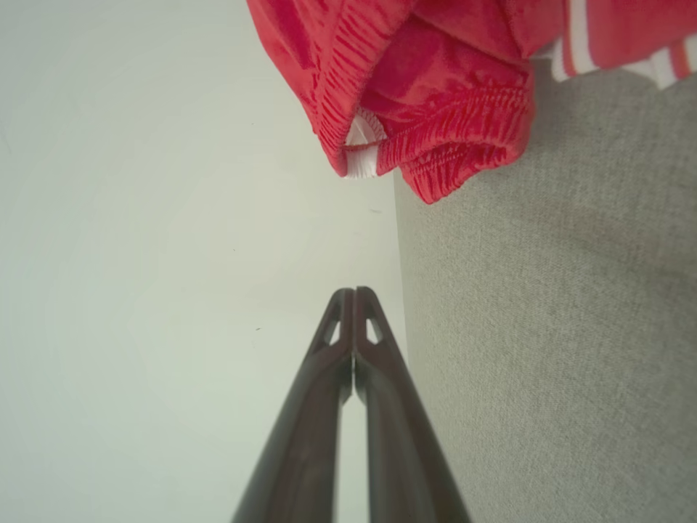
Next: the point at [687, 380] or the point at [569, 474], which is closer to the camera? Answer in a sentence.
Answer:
The point at [687, 380] is closer to the camera.
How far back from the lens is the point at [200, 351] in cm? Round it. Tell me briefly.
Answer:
Depth: 56 cm.
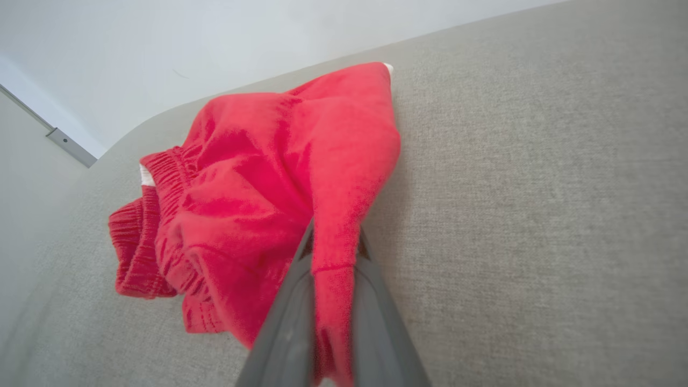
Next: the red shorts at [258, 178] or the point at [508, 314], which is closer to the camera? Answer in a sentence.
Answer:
The point at [508, 314] is closer to the camera.
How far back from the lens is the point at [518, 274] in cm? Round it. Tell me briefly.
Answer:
Depth: 10 cm.
